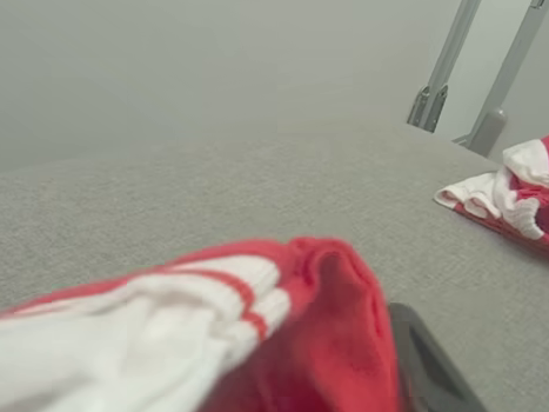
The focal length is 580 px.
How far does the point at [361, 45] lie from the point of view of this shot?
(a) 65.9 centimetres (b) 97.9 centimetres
(b)
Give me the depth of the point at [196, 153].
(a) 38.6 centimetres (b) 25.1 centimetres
(a)
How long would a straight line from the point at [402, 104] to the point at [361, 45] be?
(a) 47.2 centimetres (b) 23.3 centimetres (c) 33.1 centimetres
(b)
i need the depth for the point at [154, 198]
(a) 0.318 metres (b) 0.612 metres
(a)
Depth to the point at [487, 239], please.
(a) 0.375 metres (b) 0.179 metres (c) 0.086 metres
(a)
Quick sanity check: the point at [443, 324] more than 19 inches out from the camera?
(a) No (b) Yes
(a)
